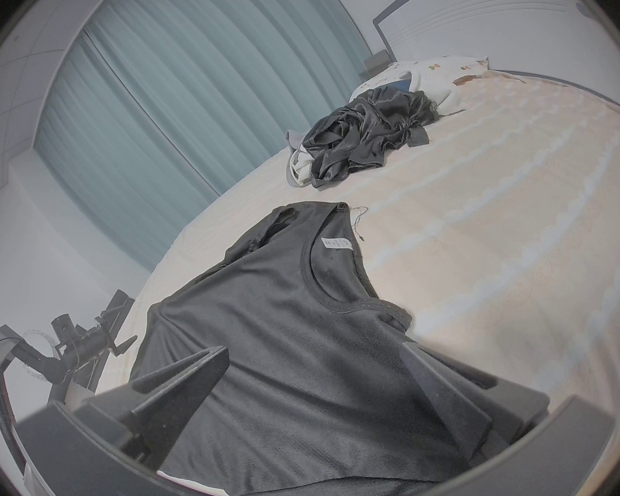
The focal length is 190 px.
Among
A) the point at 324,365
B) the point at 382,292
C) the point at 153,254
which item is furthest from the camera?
the point at 153,254

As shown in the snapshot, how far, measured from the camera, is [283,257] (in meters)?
0.257

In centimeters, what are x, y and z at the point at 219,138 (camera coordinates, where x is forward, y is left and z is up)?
(130.2, 73.2, 88.7)

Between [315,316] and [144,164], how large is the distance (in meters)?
2.065

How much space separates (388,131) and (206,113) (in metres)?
1.513

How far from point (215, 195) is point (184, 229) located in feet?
1.422

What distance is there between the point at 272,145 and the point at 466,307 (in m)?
1.610

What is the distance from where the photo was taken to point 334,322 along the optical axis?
0.149 meters

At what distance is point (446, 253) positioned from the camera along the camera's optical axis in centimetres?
14.1

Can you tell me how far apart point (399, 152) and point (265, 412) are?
0.417 metres

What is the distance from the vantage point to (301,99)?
47.25 inches

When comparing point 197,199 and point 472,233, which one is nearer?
point 472,233

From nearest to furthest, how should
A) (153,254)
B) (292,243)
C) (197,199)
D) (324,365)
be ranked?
1. (324,365)
2. (292,243)
3. (197,199)
4. (153,254)

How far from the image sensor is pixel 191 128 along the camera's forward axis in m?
1.207

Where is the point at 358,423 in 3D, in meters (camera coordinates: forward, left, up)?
(0.089, -0.031, -0.112)

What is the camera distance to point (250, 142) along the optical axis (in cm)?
135.8

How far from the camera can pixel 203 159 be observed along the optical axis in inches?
54.42

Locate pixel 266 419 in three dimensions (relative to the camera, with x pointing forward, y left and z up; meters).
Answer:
(0.118, 0.036, -0.141)

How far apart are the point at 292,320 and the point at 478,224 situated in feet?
0.666

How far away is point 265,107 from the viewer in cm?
120.5

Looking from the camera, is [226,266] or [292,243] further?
[226,266]

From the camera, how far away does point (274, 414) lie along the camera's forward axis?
0.388 ft

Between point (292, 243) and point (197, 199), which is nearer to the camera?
point (292, 243)
